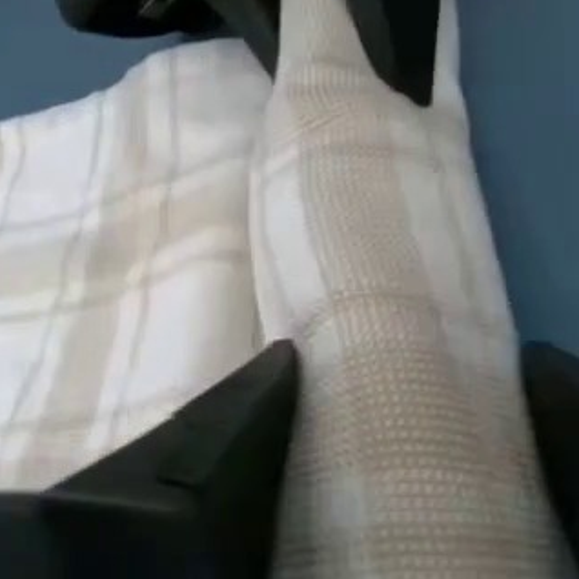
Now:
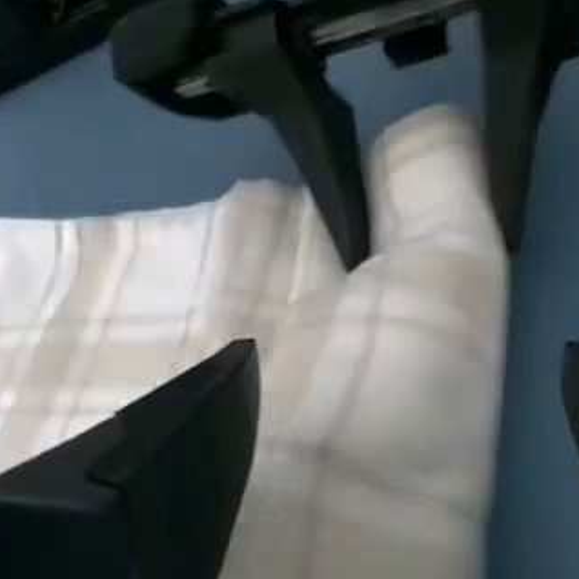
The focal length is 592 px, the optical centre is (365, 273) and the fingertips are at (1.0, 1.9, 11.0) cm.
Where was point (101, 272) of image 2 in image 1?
out of view
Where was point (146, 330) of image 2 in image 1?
[40, 233]
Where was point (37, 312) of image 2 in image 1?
out of view
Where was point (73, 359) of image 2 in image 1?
out of view
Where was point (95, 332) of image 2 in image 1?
out of view
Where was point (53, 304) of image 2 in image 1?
out of view
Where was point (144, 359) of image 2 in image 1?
[40, 263]
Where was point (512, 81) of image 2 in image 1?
out of view
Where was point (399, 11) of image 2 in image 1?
out of view
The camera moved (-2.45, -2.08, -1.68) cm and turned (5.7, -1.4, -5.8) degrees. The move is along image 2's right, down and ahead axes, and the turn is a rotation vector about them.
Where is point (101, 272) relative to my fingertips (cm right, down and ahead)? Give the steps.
Same point in image 1: out of view, so can't triangulate
Depth by eye ≈ 26.6 cm
Right of the camera = (x − centre x) × depth ÷ focal length = (101 − 365) × 26.6 ÷ 592 = -11.9 cm
Down from the camera = (y − centre y) × depth ÷ focal length = (272 − 273) × 26.6 ÷ 592 = 0.0 cm
From the fingertips = (right, down, depth) − fingertips = (-11.9, 0.0, 26.6) − (1.0, 1.9, 11.0) = (-12.9, -1.9, 15.6) cm
Between the fingers? no
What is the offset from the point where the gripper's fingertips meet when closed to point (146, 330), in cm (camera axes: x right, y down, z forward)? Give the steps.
Same point in image 1: (40, 233)
Lens distortion: small
Without the rotation = (40, 233) rotated by (-5.7, 1.4, 5.8) degrees = (63, 261)
Disparity in x = 63 − 146 = -83 px
Pixels from centre = 63 − 365 = -302 px
Depth = (focal length × move right − pixels from centre × move ahead) ÷ disparity = (592 × (-2.45) − (-302) × (-1.68)) ÷ (-83) = (-1450.4 − 507.36) ÷ (-83) = -1957.76 ÷ (-83) = 23.6 cm
Right of the camera = (x − centre x) × depth ÷ focal length = (146 − 365) × 23.6 ÷ 592 = -8.7 cm
Down from the camera = (y − centre y) × depth ÷ focal length = (330 − 273) × 23.6 ÷ 592 = 2.3 cm
From the fingertips = (right, down, depth) − fingertips = (-8.7, 2.3, 23.6) − (1.0, 1.9, 11.0) = (-9.7, 0.4, 12.6) cm
Between the fingers? no
